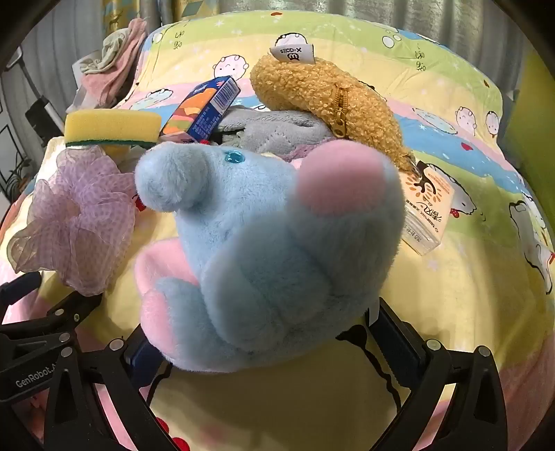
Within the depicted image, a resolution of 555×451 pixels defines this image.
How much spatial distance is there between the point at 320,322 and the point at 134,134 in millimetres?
190

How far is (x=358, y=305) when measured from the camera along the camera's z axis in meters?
0.066

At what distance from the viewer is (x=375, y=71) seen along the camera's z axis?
1.058 feet

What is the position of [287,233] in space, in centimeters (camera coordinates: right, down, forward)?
(0.3, -0.1, 5.5)

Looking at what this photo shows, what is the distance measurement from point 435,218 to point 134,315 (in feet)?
0.645

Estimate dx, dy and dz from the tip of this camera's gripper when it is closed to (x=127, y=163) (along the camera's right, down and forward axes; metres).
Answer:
(-0.160, -0.116, 0.050)

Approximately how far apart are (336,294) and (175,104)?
0.395m

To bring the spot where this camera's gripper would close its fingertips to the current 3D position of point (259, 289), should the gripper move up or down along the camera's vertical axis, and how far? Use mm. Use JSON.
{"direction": "up", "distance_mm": 23}

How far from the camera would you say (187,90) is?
1.101 ft

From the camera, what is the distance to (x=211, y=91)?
0.143 metres

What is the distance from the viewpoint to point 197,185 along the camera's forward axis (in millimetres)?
63

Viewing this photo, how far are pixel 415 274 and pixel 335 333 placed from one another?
8.0cm

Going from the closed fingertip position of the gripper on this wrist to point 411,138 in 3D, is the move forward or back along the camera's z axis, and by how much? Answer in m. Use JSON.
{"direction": "forward", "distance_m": 0.091}

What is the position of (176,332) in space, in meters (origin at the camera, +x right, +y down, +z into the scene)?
(-0.028, 0.027, 0.052)

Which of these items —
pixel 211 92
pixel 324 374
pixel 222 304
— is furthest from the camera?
pixel 211 92

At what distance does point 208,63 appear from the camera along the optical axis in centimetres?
34.2

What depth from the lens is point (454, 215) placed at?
5.54 inches

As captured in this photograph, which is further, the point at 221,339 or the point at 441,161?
the point at 441,161

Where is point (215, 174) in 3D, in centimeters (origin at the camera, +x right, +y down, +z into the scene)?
(-2.0, -2.1, 6.7)

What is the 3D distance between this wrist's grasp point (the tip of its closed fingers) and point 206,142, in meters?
0.126

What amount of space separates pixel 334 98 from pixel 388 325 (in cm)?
11.4

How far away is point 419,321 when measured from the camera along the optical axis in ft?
0.317

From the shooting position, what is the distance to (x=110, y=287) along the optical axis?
0.109 metres

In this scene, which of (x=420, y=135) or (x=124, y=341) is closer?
(x=124, y=341)

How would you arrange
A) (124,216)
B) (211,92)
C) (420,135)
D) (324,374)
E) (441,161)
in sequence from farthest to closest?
(420,135) → (441,161) → (211,92) → (124,216) → (324,374)

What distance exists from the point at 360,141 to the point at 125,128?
179 millimetres

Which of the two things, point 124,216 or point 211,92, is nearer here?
point 124,216
